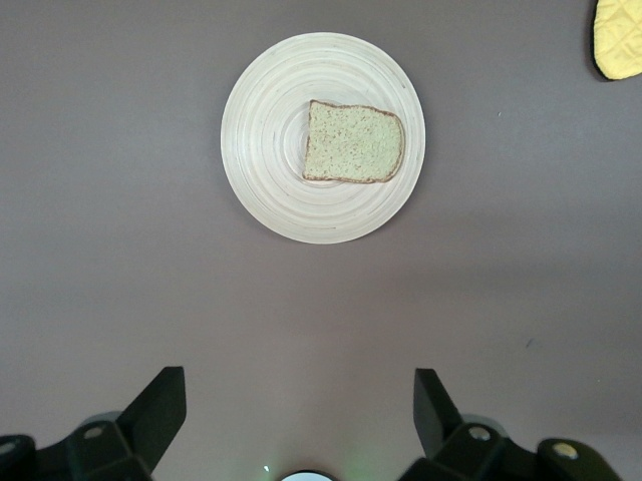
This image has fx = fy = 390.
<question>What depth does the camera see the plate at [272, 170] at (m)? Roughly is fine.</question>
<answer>0.60</answer>
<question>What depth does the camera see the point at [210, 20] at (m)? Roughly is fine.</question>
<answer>0.59</answer>
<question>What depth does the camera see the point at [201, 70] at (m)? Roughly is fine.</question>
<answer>0.60</answer>
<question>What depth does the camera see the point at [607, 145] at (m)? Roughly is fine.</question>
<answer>0.58</answer>
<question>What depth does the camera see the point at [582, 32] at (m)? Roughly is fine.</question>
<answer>0.56</answer>
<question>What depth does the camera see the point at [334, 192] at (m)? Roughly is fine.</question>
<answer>0.60</answer>
